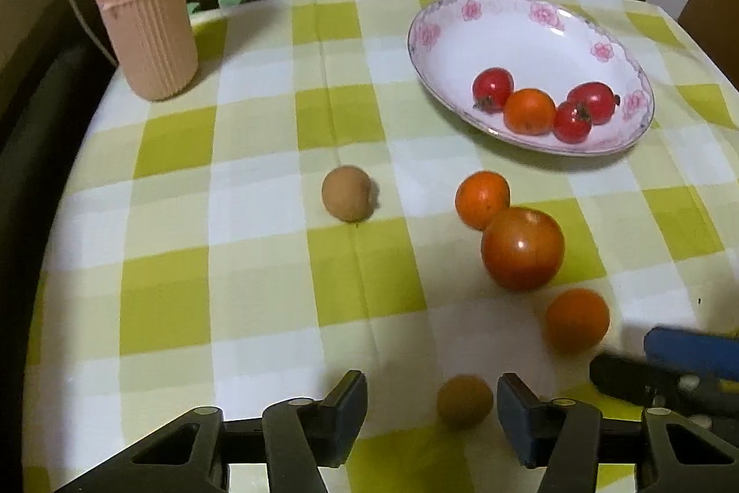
**Depth to the large tomato, please. I need it in centimeters. Round it.**
21cm

**How wide is the large tomato, for grasping purposes? I need it in centimeters. Round it.**
4cm

**The floral bowl or the checked cloth, which one's closer?**
the checked cloth

